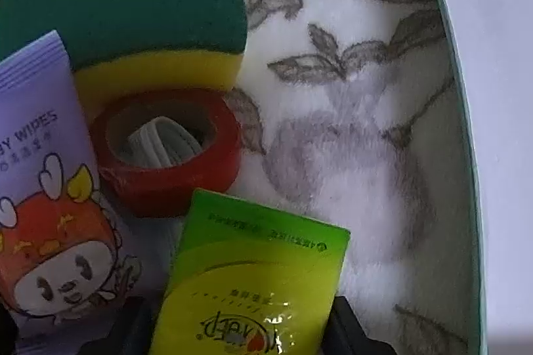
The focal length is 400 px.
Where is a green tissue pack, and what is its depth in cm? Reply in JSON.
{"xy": [245, 315], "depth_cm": 10.3}
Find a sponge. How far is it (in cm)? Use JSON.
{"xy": [127, 20], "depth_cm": 12.9}
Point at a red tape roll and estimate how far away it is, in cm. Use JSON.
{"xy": [172, 144], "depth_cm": 14.0}
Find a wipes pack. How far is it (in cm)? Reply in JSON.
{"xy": [15, 184], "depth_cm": 10.2}
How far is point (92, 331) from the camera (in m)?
0.113
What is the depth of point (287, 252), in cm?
10.8
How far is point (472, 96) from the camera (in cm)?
11.6
